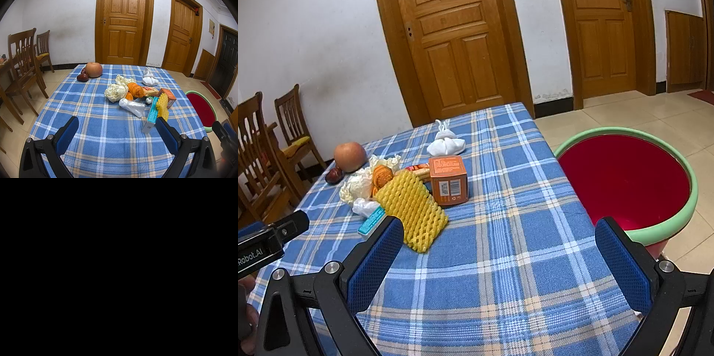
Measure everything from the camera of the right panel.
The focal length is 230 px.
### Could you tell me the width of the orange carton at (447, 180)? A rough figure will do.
4 cm.

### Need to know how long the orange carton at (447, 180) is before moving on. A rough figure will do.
6 cm.

